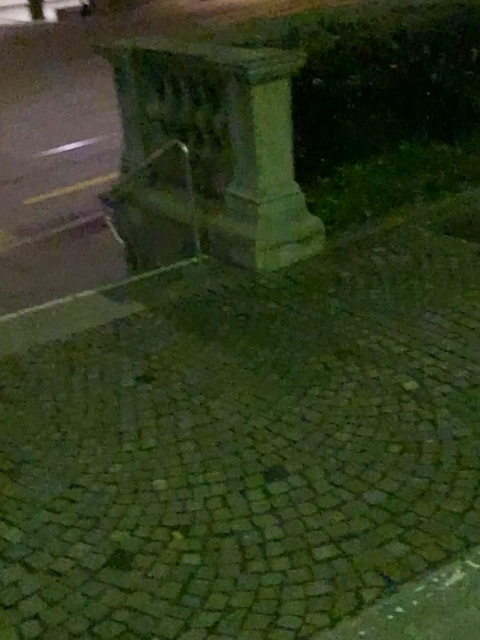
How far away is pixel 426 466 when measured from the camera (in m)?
4.02

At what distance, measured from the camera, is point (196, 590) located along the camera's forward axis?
11.1ft

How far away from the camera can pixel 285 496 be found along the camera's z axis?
3909 millimetres

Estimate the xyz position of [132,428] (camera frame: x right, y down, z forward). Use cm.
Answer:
(-55, 56, 460)

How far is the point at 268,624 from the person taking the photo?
10.3 ft

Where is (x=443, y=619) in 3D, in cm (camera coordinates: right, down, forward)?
(66, 98, 286)

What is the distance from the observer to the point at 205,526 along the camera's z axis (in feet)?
12.3

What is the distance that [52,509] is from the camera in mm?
3974

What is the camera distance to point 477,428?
4287mm

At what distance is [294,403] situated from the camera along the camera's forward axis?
15.4ft

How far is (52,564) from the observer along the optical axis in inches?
142
